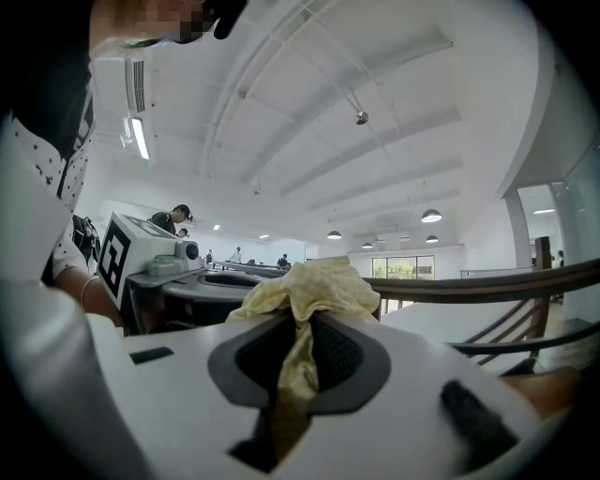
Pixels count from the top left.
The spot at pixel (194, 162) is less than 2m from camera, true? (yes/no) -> no
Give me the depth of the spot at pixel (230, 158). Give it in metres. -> 3.22m
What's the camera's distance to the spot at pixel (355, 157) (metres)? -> 3.00m
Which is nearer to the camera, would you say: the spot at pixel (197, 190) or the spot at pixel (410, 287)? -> the spot at pixel (410, 287)
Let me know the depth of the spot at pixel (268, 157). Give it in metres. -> 3.16m
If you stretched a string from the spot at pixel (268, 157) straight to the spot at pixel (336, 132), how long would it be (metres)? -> 1.69m
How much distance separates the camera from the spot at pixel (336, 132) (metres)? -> 2.51m
